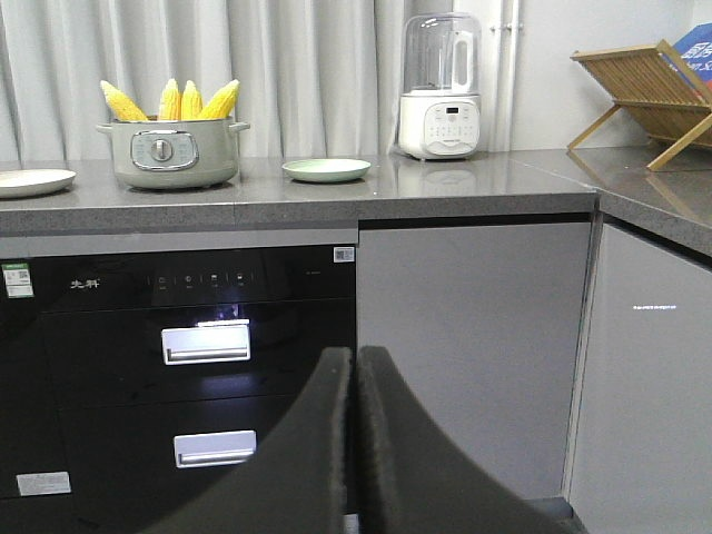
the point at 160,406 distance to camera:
108.9 cm
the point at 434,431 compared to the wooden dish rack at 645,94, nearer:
the point at 434,431
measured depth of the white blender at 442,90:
140.9 cm
